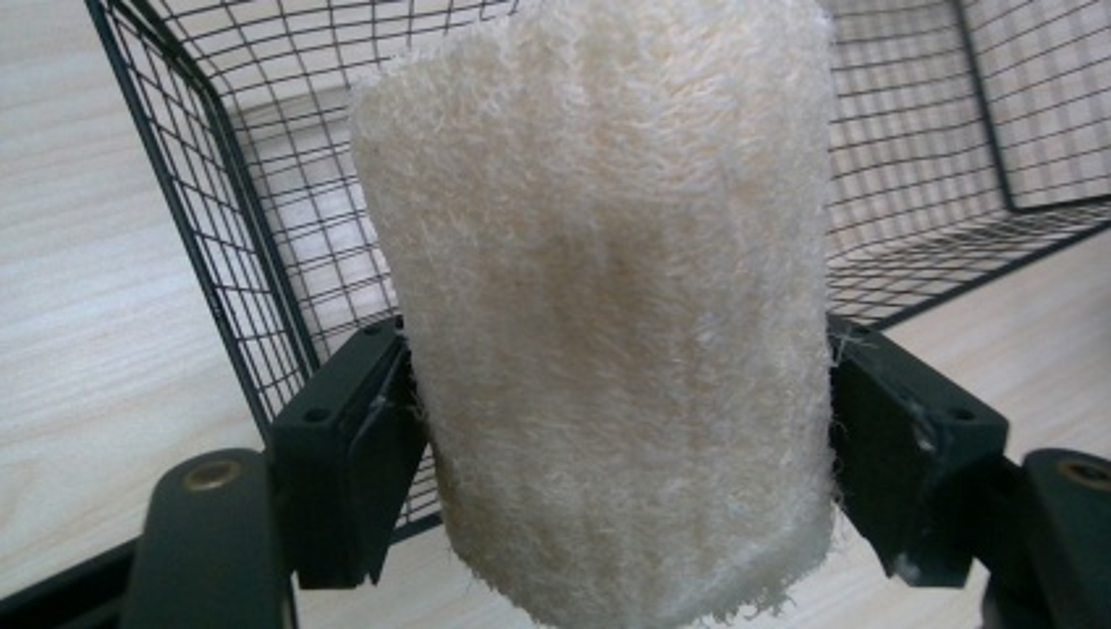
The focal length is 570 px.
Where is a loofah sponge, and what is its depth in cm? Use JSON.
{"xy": [590, 145], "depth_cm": 5.6}
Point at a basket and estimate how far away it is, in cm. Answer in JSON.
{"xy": [970, 129], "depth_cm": 30.3}
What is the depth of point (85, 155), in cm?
19.0
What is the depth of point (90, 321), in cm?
19.0
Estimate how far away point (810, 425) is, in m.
0.073
